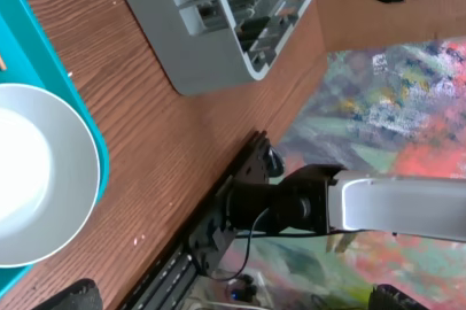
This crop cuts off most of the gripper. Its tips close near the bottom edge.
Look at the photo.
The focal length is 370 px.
Along the gripper's pointing direction, the white bowl near (7, 171) lies ahead of the fingertips by 17.8 centimeters.
Relative to my fingers, the white bowl near (7, 171) is on my left.
